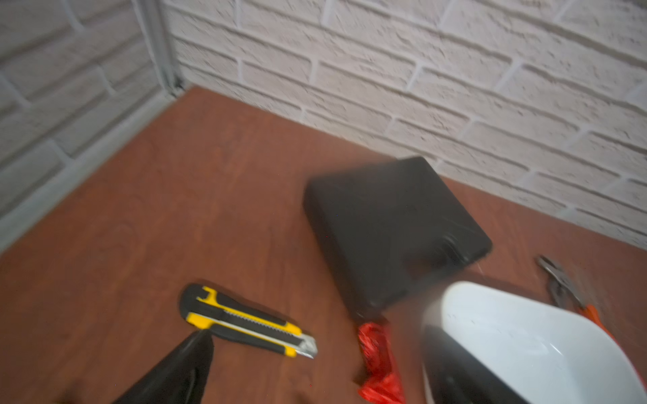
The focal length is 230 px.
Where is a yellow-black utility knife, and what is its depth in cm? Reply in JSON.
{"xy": [234, 322], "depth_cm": 25.4}
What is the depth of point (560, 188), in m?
0.502
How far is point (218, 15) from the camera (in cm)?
41.7
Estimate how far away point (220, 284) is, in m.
0.284
